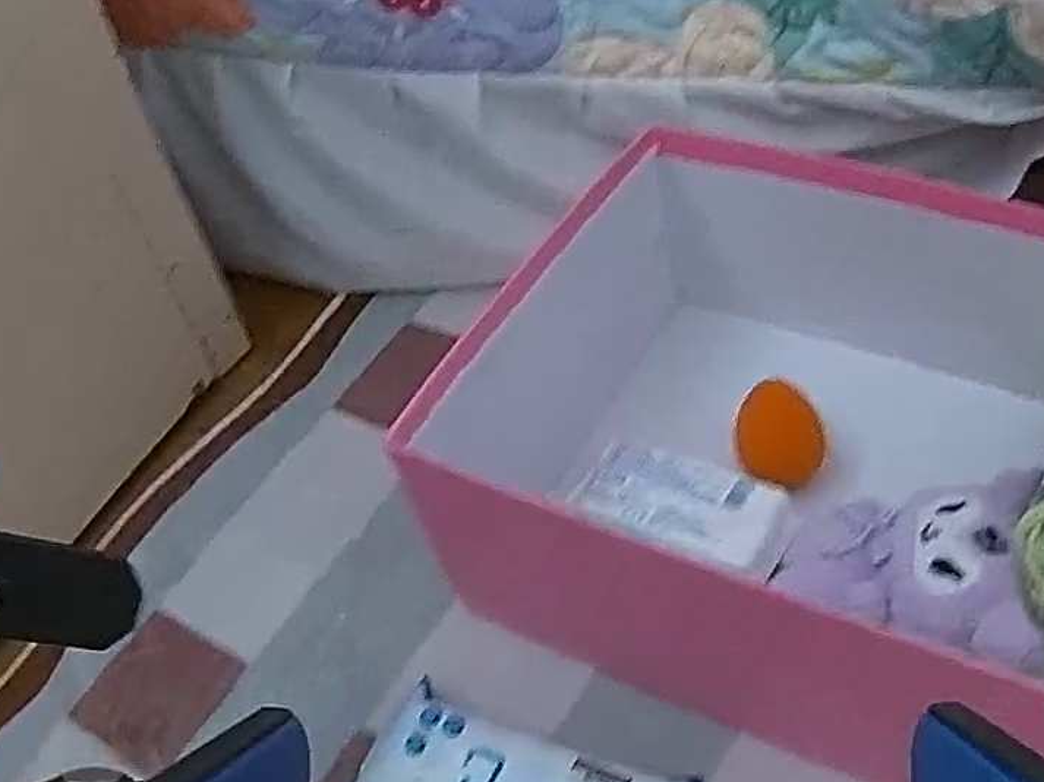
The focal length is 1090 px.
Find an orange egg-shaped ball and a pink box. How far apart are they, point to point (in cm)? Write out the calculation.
Orange egg-shaped ball: pixel (778, 428), depth ≈ 44.0 cm
Pink box: pixel (687, 618), depth ≈ 35.1 cm
Difference across the image ≈ 7.9 cm
Depth difference = 44.0 − 35.1 = 8.9 cm
Straight-line distance = √(difference across the image² + depth difference²) = √(7.9² + 8.9²) = 11.9 cm
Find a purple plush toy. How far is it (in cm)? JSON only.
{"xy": [936, 552], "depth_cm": 38.8}
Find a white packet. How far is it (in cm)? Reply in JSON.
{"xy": [680, 497], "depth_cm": 44.1}
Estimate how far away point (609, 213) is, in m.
0.462
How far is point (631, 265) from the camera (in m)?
0.490
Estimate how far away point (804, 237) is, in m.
0.472
